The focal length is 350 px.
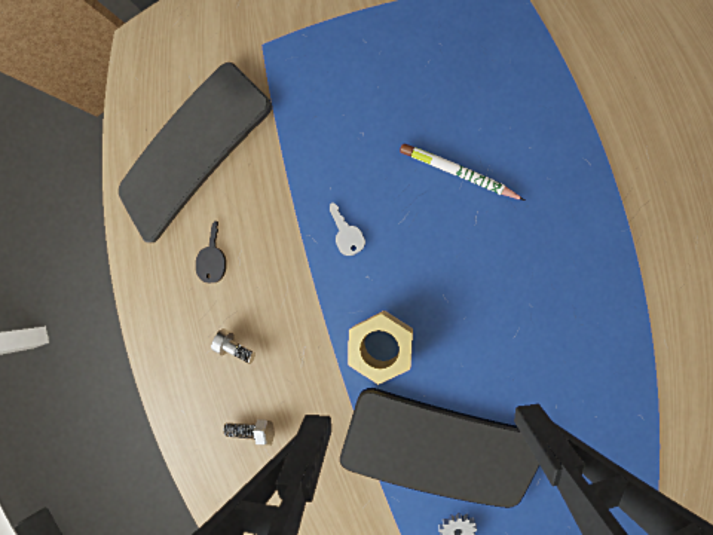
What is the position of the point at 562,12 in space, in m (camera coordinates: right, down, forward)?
(0.169, -0.222, 0.208)

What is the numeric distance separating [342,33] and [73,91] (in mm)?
1473

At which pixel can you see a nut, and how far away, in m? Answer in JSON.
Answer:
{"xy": [373, 364], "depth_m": 0.216}

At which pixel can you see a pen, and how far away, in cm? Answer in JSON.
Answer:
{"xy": [458, 170], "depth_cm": 21.5}

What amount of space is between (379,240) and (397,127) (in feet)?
0.263

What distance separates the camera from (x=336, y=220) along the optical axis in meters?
0.233

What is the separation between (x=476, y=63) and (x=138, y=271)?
32.2cm

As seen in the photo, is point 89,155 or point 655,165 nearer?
point 655,165

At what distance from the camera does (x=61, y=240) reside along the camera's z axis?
48.91 inches

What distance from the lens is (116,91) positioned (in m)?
0.286

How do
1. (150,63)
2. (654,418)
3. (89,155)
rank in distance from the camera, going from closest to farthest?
1. (654,418)
2. (150,63)
3. (89,155)

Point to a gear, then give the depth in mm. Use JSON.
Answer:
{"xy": [458, 525], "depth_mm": 210}

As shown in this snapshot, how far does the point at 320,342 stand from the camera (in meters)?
0.240

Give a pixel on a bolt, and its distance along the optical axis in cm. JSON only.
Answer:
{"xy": [228, 344], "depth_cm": 23.8}

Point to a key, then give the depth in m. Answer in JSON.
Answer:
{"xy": [346, 234], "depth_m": 0.231}

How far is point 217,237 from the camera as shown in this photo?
25.5 cm

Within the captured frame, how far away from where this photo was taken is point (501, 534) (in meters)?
0.210

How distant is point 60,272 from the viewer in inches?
48.89

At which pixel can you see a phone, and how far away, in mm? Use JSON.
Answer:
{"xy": [437, 451], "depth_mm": 214}

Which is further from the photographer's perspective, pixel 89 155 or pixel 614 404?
pixel 89 155

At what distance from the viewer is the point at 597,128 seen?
0.205 meters

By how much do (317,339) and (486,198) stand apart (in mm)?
150

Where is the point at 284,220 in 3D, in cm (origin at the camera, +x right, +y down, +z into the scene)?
(-5.1, -3.3, 24.5)
